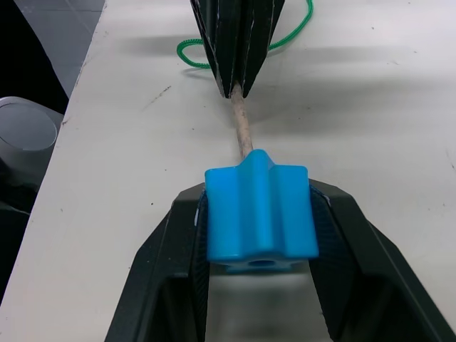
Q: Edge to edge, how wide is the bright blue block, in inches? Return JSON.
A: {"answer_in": 1.2}
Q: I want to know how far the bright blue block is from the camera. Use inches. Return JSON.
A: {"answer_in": 2.9}
